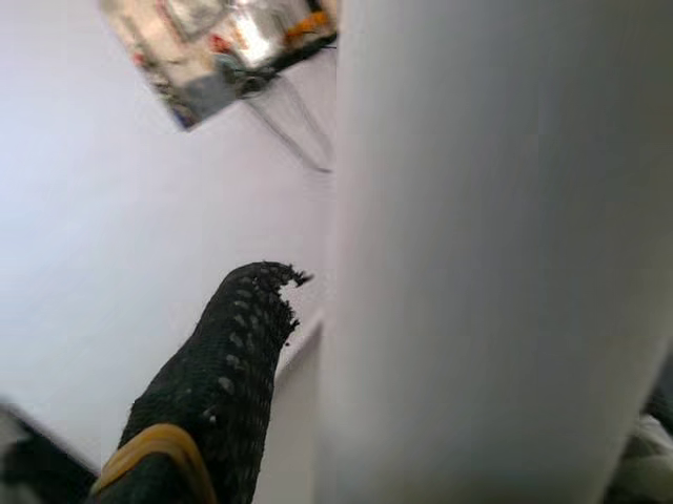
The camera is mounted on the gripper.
1. Camera-wise, the surface at (227,309) or the surface at (402,105), which is closer?
I'd say the surface at (402,105).
2. Camera-wise, the surface at (129,435) or the surface at (519,369), which is closer?
I'd say the surface at (519,369).
3. Quick one: depth of the surface at (209,358)?
65 mm.
4. what is distance of the surface at (271,360) to the camera
I'd say 74 mm.
5. Could you estimate how far the surface at (196,452) is from the camera?
Roughly 61 mm.
